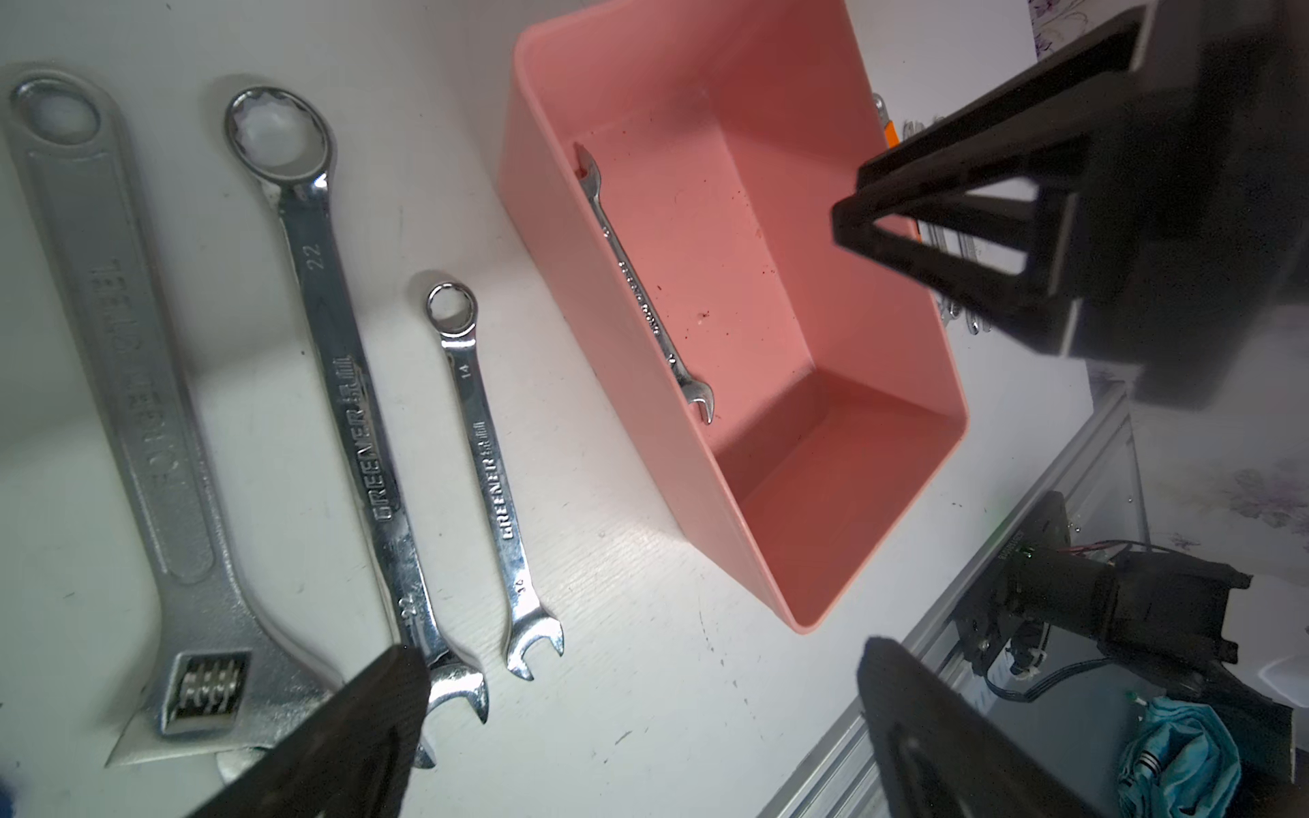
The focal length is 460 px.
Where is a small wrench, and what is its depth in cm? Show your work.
Pixel: (534, 626)
Edges: (452, 280), (533, 643)
Apparent size = sqrt((533 - 452)**2 + (643 - 280)**2) = 372 px
True size ~ 16.0 cm
Depth = focal length * true size / apparent size = 460 * 16.0 / 372 = 19.8 cm
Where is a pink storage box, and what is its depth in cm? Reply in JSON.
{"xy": [716, 97], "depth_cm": 25.7}
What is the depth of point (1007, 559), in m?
0.42
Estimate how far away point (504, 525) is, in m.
0.21
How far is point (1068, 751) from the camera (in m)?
0.51
